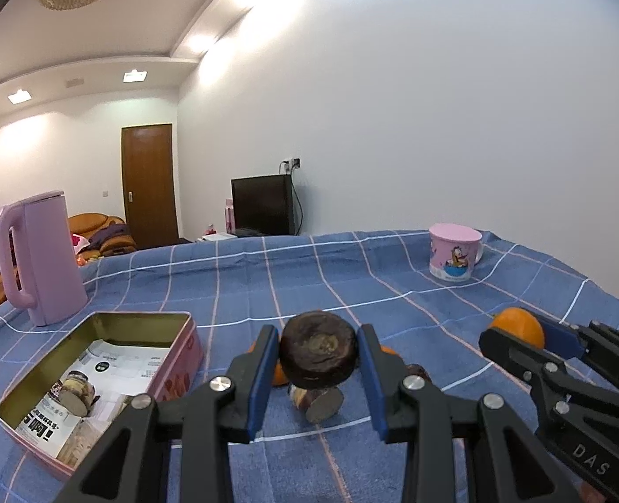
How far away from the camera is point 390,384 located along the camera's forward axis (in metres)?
0.076

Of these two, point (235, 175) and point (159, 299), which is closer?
point (159, 299)

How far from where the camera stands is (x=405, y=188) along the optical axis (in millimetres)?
1226

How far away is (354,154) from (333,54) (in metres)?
0.695

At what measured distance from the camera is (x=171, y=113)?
3665 millimetres

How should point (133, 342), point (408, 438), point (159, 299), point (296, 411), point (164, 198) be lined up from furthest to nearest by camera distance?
1. point (164, 198)
2. point (159, 299)
3. point (133, 342)
4. point (296, 411)
5. point (408, 438)

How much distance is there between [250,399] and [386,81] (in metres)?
1.470

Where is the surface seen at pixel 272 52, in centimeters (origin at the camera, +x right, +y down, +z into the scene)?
(-30.8, -161.5, 173.8)

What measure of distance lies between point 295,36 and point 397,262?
1928 mm

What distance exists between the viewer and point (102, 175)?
10.162ft

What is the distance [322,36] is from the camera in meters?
1.354

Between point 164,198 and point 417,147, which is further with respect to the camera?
point 164,198

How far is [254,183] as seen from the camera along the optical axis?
1.939m

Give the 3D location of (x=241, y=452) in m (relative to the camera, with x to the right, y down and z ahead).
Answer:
(-0.048, 0.135, 0.142)

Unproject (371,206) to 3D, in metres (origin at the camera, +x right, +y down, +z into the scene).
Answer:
(0.329, -0.242, 1.409)

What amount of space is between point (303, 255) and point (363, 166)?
1.065m

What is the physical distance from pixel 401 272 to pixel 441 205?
797 mm

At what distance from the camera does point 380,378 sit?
79 mm

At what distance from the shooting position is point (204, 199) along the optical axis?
10.498 feet

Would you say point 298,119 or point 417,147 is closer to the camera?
point 417,147

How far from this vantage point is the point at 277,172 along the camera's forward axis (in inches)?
77.53

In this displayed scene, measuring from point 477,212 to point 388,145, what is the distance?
55.0 centimetres

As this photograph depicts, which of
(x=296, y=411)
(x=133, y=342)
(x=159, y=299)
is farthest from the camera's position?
(x=159, y=299)
